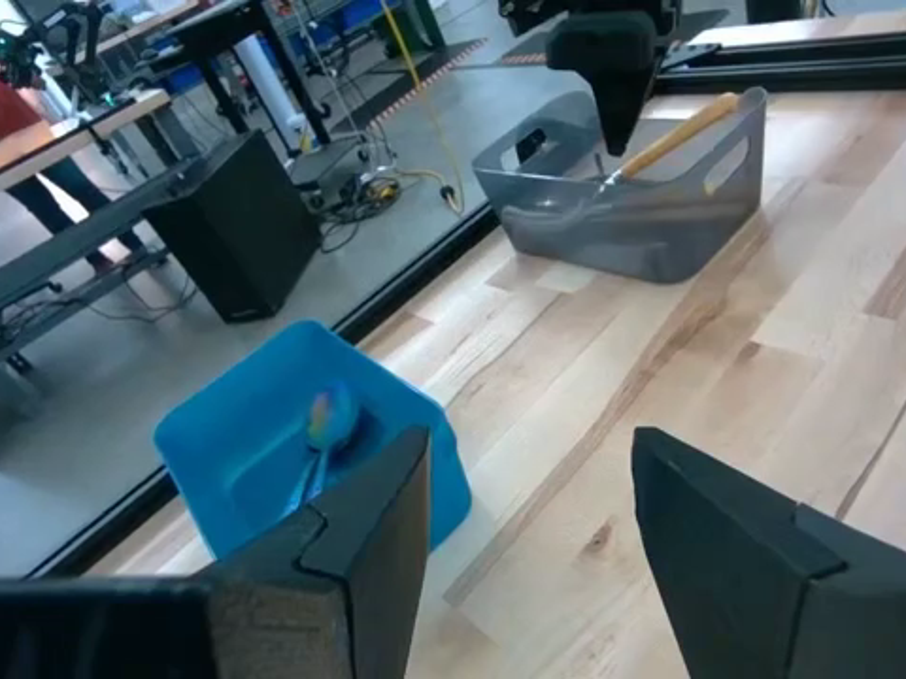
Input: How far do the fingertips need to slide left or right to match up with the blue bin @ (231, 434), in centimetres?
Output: left: 18.0 cm
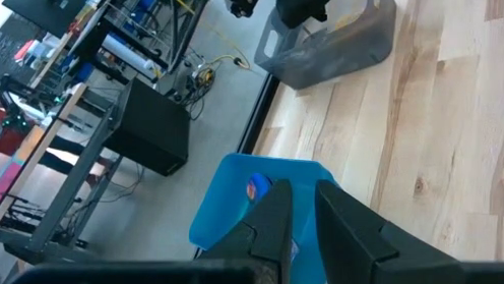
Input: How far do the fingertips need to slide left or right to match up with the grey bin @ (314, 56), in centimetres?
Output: right: 4.7 cm
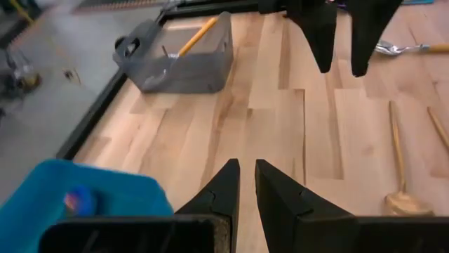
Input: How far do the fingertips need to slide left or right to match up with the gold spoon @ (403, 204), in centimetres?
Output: right: 16.3 cm
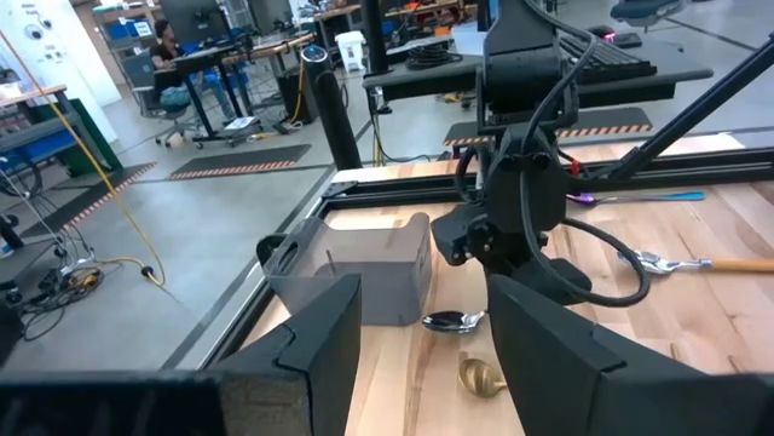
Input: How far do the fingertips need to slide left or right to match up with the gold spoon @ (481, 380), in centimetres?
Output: right: 7.8 cm
